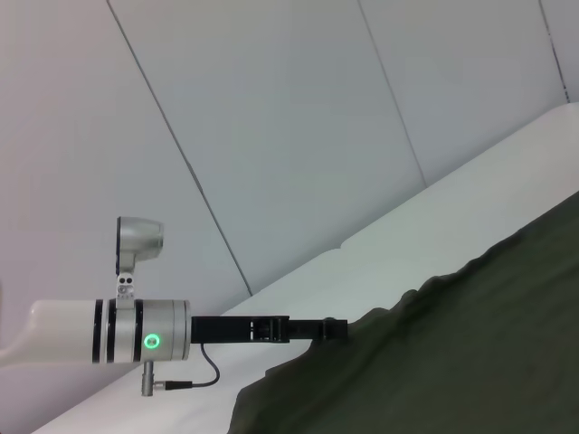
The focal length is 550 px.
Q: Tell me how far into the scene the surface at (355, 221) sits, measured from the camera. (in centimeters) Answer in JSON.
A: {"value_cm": 96.8}
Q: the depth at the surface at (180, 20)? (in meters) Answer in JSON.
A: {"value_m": 0.804}
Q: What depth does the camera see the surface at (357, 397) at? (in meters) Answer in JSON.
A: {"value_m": 0.482}
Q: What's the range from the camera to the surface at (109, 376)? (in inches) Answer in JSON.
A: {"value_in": 31.7}
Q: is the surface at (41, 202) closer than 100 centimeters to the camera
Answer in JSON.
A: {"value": true}
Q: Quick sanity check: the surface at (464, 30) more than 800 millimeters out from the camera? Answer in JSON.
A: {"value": true}
